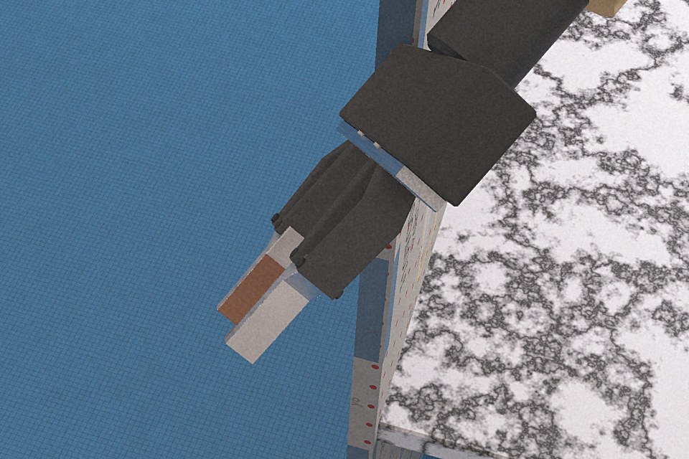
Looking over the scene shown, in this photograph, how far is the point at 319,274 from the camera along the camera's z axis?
1.423 feet

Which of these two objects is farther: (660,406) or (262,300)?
(660,406)

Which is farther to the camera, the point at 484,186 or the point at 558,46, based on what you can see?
the point at 558,46

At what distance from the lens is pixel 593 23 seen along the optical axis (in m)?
1.13

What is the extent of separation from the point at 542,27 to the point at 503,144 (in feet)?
0.24

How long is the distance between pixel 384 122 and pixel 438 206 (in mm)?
59

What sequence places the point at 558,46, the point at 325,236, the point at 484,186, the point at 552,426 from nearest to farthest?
the point at 325,236 < the point at 552,426 < the point at 484,186 < the point at 558,46

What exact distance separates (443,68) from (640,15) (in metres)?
0.75

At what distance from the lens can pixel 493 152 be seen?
40.7 centimetres

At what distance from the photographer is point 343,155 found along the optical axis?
0.49 metres

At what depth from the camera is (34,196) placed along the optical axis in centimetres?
211.3

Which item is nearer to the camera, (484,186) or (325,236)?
(325,236)

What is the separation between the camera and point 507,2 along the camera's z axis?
1.478 ft

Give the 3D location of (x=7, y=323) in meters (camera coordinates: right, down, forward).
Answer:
(-0.572, 0.159, 1.939)

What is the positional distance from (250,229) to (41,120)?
1.628 ft

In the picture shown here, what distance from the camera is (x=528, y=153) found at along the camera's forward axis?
101.7cm

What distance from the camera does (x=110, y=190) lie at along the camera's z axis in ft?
6.98

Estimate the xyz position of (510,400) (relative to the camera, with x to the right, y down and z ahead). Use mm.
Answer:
(125, 129, 860)

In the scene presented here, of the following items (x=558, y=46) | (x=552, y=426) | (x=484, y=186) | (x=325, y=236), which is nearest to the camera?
(x=325, y=236)

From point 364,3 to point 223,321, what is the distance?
87.1 cm

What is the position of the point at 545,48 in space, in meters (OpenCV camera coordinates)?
(0.082, -0.074, 0.464)

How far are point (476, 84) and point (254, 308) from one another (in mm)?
128

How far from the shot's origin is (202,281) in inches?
78.99
